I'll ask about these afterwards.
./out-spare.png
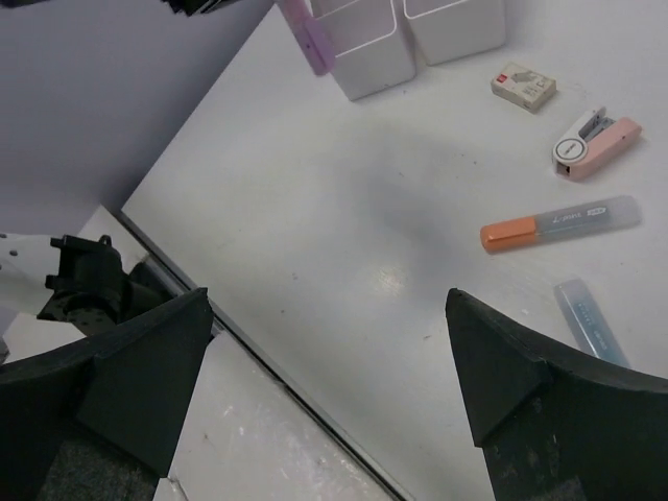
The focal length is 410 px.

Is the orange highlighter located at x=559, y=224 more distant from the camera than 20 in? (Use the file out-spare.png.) No
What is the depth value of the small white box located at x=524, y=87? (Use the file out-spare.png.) 15.5 in
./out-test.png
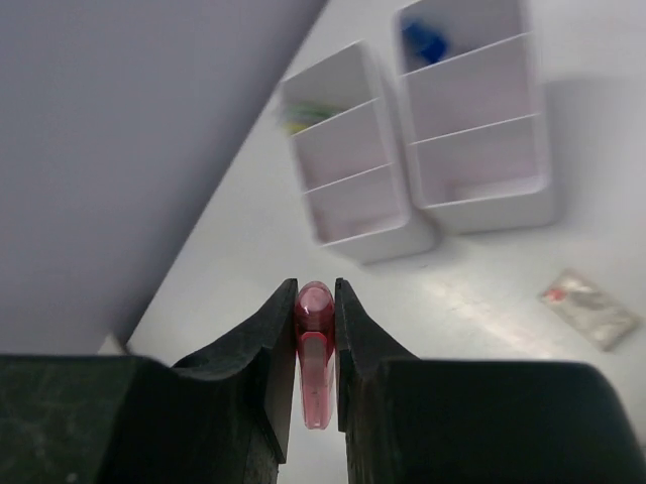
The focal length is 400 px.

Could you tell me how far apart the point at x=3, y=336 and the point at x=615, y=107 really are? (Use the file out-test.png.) 30.4 in
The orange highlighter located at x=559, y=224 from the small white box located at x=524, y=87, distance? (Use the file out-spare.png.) 5.9 in
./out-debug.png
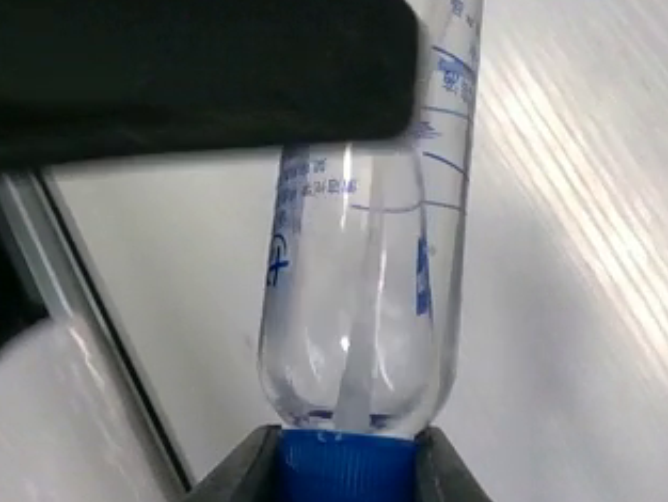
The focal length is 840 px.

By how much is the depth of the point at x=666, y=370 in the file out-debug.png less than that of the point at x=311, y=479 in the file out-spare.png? 3.5 in
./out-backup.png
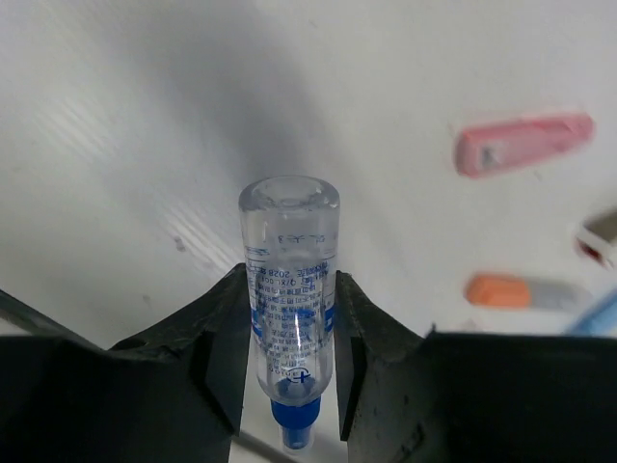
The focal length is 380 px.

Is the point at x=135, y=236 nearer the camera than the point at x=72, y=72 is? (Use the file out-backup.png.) No
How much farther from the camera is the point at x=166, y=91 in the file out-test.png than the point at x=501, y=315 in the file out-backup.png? 10.0 in
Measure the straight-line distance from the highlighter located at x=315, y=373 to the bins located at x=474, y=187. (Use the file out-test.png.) 11.1 in
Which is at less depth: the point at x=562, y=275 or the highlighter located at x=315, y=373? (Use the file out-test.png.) The highlighter located at x=315, y=373
